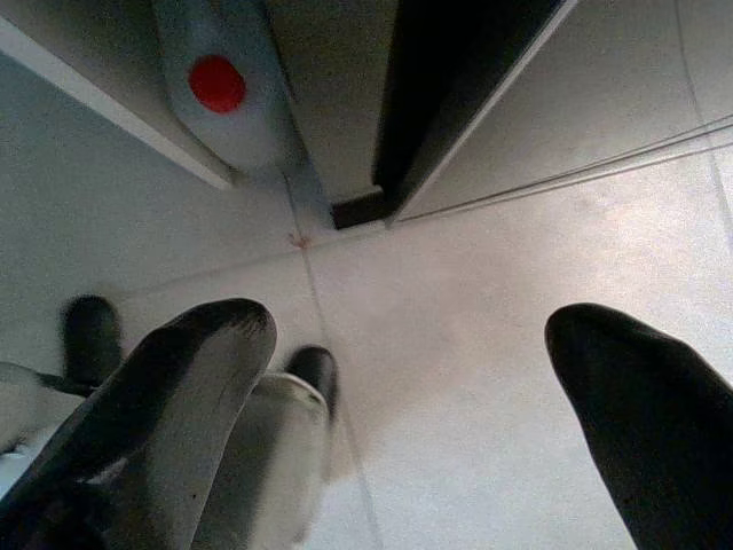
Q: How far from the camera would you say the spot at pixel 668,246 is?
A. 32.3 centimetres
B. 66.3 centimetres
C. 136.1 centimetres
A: B
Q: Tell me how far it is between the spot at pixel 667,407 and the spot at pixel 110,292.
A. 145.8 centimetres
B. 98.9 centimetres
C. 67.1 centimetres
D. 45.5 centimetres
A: C
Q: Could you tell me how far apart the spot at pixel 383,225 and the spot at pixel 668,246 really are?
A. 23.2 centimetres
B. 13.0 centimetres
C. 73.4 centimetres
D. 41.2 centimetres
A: D
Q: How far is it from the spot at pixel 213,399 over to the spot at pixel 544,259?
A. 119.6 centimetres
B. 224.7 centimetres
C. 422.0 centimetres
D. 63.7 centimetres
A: D
